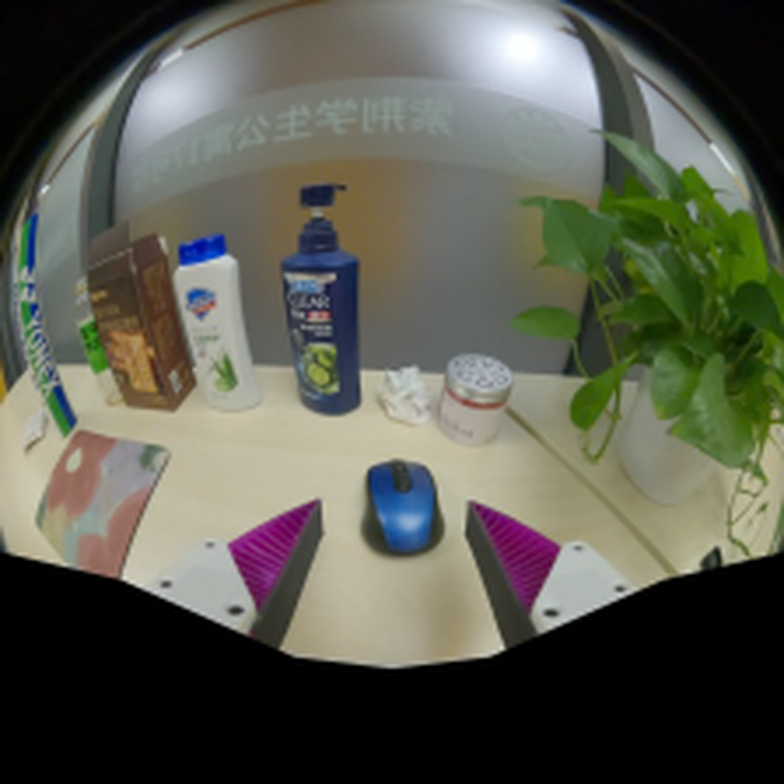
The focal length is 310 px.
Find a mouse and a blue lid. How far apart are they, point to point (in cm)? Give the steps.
Mouse: pixel (404, 516), depth ≈ 20.1 cm
Blue lid: pixel (215, 246), depth ≈ 23.4 cm
Difference across the image ≈ 28.8 cm
Depth difference = 23.4 - 20.1 = 3.3 cm
Total distance = √(difference across the image² + depth difference²) = √(28.8² + 3.3²) = 29.0 cm
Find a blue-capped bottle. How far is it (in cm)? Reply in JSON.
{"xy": [320, 281], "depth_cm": 24.8}
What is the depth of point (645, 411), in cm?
23.4
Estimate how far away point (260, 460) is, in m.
0.279
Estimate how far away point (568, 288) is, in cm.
42.8
